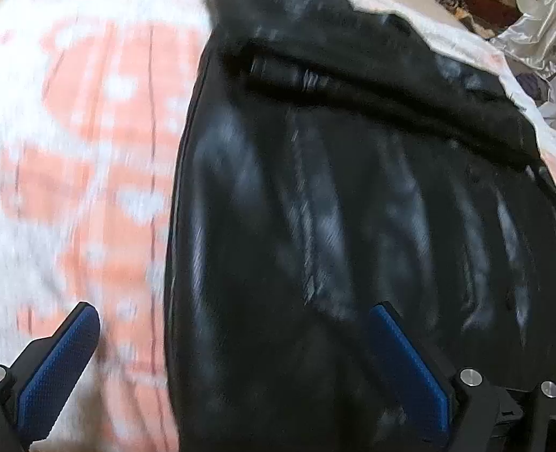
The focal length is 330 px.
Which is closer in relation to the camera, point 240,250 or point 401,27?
point 240,250

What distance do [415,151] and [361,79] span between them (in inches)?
2.63

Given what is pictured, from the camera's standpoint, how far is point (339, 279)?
15.0 cm

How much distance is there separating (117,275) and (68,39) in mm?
215

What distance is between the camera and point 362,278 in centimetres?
15.4

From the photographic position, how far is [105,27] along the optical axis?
0.217 meters

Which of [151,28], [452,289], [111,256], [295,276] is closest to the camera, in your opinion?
[111,256]

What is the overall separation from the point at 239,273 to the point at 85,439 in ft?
0.290

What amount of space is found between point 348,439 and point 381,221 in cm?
11.4

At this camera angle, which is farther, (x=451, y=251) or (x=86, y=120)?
(x=451, y=251)

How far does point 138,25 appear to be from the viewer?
22.9 centimetres

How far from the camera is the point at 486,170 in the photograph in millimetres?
261

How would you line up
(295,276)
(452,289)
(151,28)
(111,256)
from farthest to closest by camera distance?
(151,28) → (452,289) → (295,276) → (111,256)

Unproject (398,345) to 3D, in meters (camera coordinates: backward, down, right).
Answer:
(-0.092, 0.036, 0.038)

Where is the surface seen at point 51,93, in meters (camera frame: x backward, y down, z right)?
(-0.155, -0.081, -0.135)

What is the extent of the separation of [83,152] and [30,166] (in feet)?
0.091

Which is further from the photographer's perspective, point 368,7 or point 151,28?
point 368,7

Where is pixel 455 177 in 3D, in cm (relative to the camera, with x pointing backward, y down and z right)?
(-23.0, -3.6, 14.0)

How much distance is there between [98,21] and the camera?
0.219m

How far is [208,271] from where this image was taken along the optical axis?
0.410ft

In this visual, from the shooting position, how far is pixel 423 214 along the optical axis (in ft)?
0.631

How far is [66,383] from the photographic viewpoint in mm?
74

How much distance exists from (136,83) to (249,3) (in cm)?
12.5
